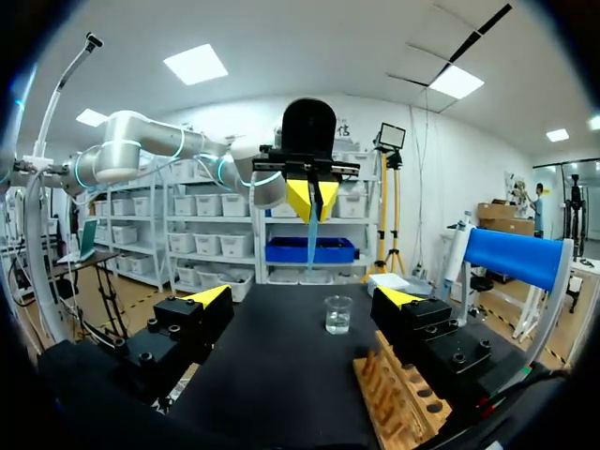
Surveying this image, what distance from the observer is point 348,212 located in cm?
181.5

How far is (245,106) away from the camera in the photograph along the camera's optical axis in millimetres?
2336

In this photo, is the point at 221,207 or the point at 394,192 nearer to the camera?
the point at 221,207

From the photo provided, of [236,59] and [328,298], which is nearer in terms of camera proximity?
[328,298]

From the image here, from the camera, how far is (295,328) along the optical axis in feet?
1.478

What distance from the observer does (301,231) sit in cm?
242.8

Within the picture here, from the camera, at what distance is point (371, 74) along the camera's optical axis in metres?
1.769

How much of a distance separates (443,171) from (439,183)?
0.228m

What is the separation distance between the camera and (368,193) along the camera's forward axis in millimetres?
2196

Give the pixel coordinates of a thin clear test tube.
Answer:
(310, 239)

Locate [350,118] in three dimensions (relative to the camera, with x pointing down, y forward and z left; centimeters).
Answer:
(-133.2, 233.5, -60.9)

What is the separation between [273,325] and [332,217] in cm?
150.1

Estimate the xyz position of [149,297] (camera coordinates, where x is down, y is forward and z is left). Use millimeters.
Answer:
(946, 1701, 1862)

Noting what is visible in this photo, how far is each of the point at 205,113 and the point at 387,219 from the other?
294.3 centimetres

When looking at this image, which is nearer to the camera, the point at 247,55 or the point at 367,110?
the point at 247,55

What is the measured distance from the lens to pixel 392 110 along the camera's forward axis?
231.8 centimetres

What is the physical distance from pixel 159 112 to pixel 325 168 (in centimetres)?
357.2

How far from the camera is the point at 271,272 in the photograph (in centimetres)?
213.3
